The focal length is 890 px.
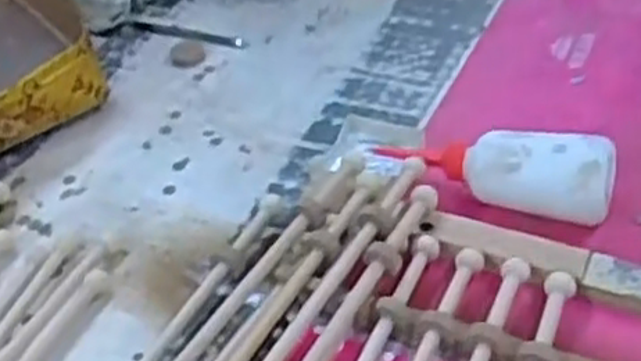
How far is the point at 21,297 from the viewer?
0.642m

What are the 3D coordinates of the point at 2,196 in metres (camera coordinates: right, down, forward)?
(-0.256, 0.012, 0.706)

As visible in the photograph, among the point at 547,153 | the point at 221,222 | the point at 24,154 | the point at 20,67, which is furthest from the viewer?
the point at 20,67

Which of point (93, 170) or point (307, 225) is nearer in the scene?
point (307, 225)

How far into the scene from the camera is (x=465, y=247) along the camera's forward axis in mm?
608

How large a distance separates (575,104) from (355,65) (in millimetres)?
207

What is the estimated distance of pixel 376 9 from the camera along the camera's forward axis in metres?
0.890

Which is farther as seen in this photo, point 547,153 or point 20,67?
point 20,67

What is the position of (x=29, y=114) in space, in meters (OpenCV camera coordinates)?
(-0.253, -0.058, 0.763)

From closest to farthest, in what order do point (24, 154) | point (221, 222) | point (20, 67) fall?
point (221, 222), point (24, 154), point (20, 67)

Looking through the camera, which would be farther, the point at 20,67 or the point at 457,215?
the point at 20,67

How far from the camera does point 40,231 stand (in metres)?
0.698

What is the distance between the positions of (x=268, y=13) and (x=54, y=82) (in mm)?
254

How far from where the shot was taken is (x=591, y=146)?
1.994 feet

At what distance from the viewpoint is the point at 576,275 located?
584mm

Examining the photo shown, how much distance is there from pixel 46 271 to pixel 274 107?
0.252 meters

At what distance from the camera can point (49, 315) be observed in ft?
2.028

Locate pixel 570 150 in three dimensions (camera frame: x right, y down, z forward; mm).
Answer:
(170, -21, 607)

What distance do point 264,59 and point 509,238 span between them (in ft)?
1.120

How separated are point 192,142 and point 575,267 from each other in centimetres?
34.3

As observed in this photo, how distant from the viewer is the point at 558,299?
1.879 feet

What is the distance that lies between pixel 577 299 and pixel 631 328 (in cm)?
3.6

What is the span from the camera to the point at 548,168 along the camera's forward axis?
615mm
